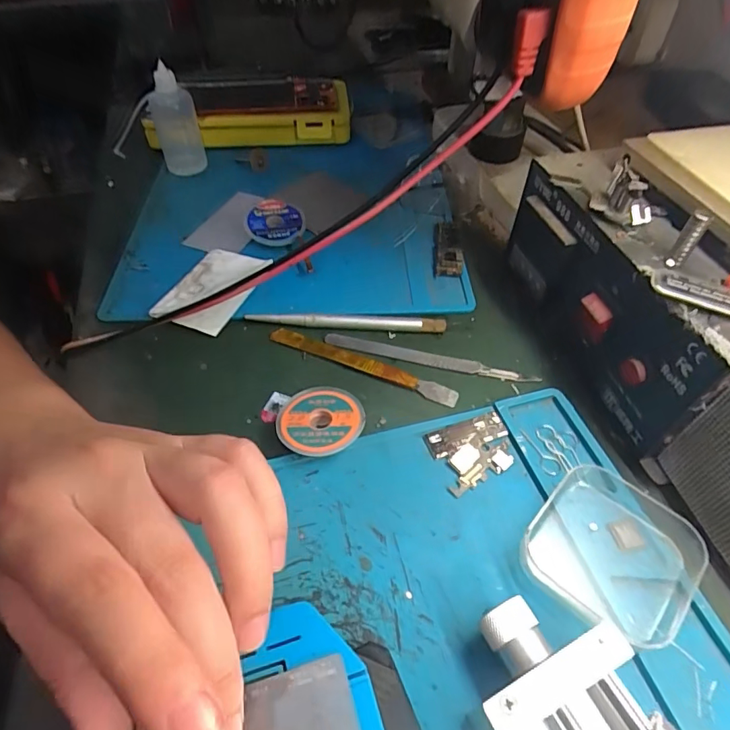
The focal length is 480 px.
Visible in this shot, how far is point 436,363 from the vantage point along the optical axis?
29.3 cm

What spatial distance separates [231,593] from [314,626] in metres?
0.049

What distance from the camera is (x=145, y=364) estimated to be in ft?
0.980

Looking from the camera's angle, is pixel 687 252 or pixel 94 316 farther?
pixel 94 316

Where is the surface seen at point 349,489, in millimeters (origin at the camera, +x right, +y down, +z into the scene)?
(-7, 61, 239)

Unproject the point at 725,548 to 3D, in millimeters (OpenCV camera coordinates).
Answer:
(158, 80, 211)

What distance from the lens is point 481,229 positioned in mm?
375

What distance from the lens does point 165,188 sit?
41.7 centimetres

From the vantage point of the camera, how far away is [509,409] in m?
0.267

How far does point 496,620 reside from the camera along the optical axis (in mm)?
180

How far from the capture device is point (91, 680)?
15.0 cm

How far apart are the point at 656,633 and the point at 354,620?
0.400 ft

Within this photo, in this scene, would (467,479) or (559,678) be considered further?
(467,479)

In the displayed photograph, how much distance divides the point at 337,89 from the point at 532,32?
0.997ft

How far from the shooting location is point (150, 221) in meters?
0.379

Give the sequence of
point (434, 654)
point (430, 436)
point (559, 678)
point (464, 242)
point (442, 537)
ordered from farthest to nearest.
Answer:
1. point (464, 242)
2. point (430, 436)
3. point (442, 537)
4. point (434, 654)
5. point (559, 678)

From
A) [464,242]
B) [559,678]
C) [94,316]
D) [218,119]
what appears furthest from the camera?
[218,119]

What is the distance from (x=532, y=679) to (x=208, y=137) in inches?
18.45

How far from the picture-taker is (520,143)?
1.307ft

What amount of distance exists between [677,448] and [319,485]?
0.170 metres

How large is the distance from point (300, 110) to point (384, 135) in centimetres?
8.1

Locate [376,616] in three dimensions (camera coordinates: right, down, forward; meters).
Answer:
(0.005, 0.106, 0.203)
